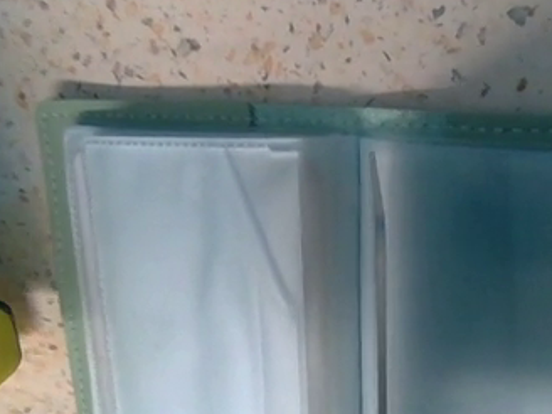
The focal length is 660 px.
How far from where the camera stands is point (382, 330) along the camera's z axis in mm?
127

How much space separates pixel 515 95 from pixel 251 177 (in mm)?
51

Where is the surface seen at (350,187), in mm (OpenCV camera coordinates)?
(14, -4, 127)

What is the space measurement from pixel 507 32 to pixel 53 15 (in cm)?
10.8

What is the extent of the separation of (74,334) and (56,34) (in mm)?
77

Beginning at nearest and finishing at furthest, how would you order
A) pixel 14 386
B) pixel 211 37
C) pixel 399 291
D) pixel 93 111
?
pixel 399 291 → pixel 211 37 → pixel 93 111 → pixel 14 386

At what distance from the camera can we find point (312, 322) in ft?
0.42

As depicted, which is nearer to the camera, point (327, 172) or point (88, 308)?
point (327, 172)

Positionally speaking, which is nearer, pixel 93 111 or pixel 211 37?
pixel 211 37

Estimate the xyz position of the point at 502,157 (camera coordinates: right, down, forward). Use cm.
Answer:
(4.0, -0.9, 11.3)

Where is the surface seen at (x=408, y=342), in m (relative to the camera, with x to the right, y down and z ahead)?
(0.026, 0.027, 0.126)

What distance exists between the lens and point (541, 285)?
4.42 inches

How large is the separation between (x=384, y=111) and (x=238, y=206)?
0.111 ft

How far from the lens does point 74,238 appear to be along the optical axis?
0.17 m

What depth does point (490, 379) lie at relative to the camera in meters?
0.12

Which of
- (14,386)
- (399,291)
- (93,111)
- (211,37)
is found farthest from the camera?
(14,386)

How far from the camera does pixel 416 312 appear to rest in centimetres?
12.4

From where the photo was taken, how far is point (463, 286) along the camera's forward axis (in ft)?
0.39

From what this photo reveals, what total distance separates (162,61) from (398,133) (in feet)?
0.19

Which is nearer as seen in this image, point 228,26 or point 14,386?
point 228,26

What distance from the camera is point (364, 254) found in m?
0.13

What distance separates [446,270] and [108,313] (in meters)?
0.08

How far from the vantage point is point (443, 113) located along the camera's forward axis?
0.12 metres
